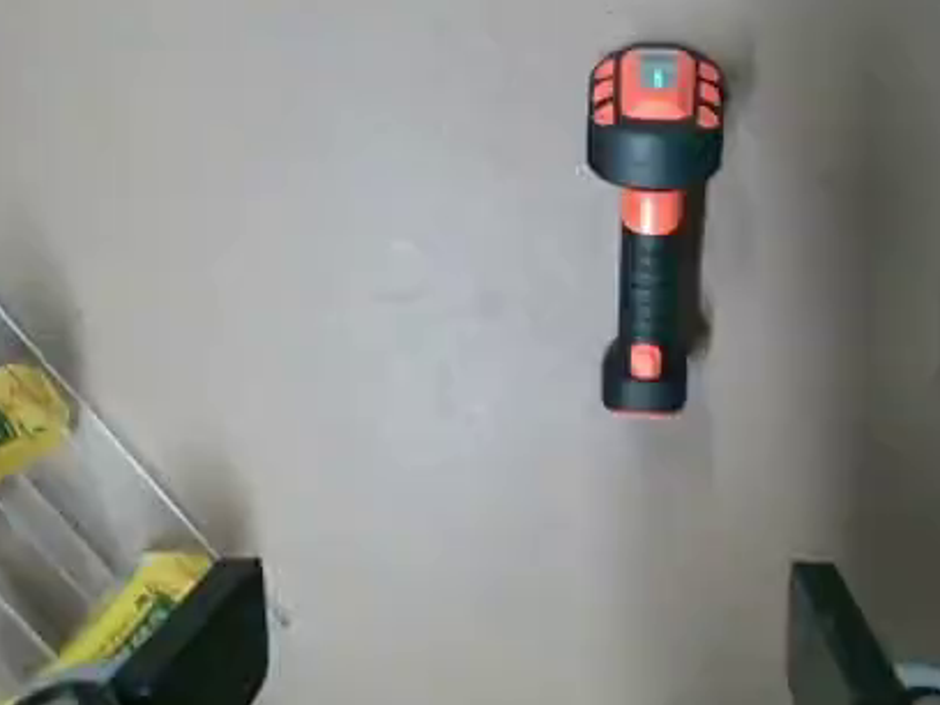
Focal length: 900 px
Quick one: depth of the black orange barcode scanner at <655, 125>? 0.430 m
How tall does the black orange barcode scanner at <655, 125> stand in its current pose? 0.090 m
